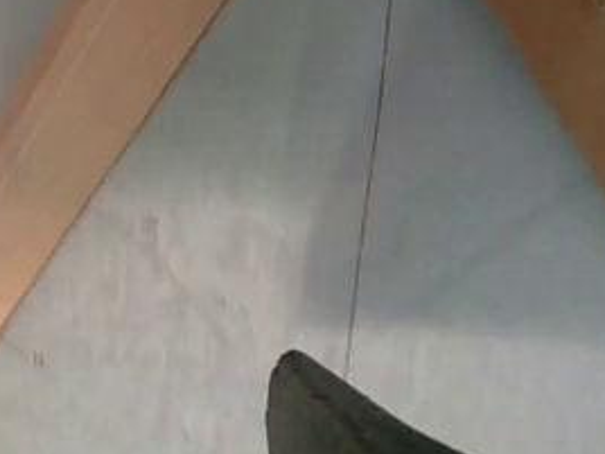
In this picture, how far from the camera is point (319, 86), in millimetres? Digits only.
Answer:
144
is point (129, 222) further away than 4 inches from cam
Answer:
Yep
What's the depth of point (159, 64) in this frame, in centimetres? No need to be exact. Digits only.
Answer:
14
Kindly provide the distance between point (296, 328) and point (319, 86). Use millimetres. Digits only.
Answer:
41
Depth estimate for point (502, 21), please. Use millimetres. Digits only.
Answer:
138
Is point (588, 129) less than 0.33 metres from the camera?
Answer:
Yep
